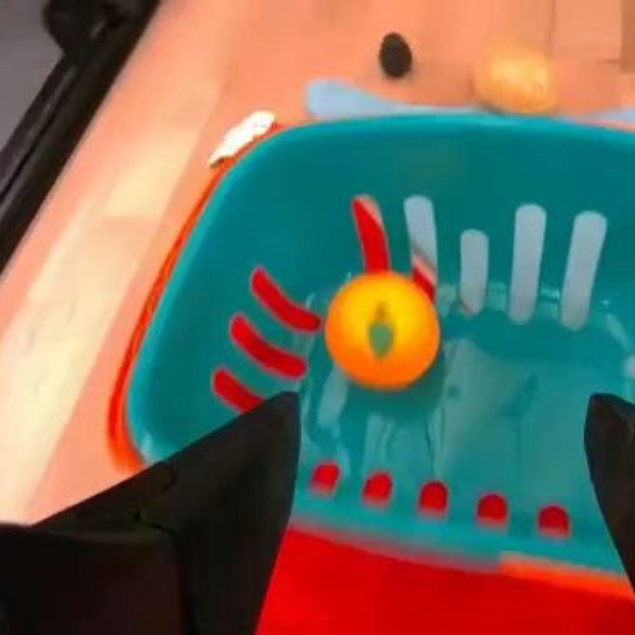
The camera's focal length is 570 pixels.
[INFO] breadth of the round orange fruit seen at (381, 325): 53 mm.
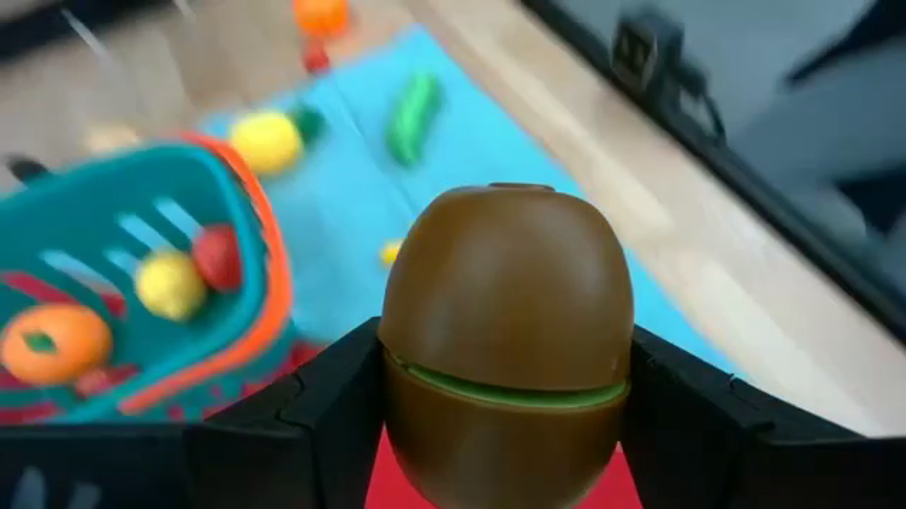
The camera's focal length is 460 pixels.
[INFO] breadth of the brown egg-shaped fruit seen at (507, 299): 45 mm.
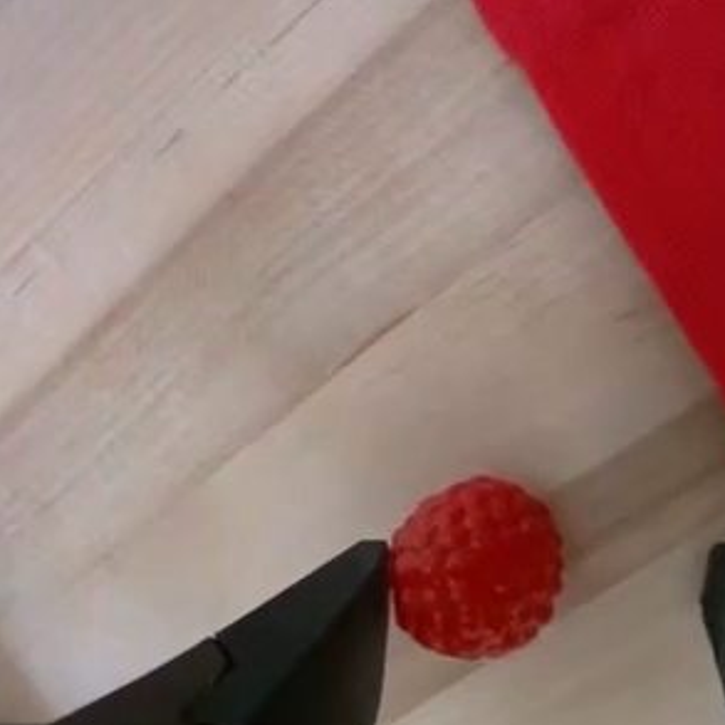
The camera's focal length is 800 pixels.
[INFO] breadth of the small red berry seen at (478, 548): 21 mm.
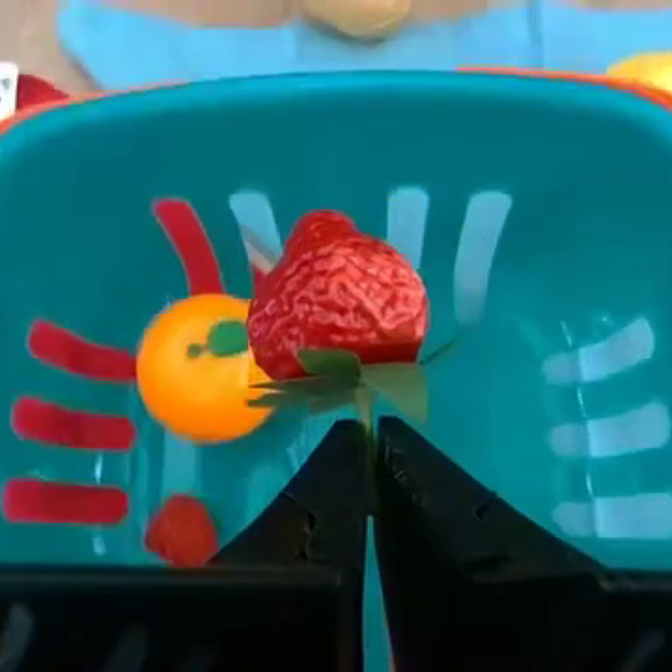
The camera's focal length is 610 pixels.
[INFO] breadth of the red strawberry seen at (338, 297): 32 mm.
